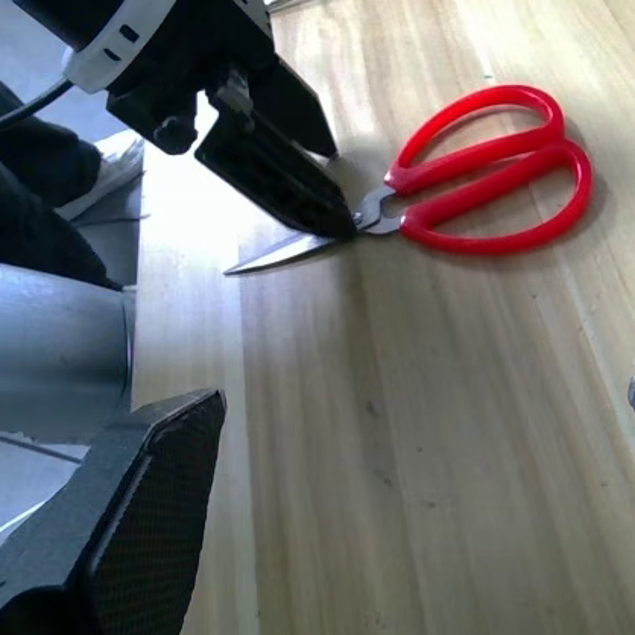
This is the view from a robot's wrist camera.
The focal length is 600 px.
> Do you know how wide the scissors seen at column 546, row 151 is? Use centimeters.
8.5cm.
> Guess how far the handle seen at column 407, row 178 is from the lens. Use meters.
0.266m.
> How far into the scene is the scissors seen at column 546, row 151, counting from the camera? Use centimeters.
25.3cm.
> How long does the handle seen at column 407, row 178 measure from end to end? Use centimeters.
7.3cm.
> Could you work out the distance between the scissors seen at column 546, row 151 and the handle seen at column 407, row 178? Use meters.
0.060m.
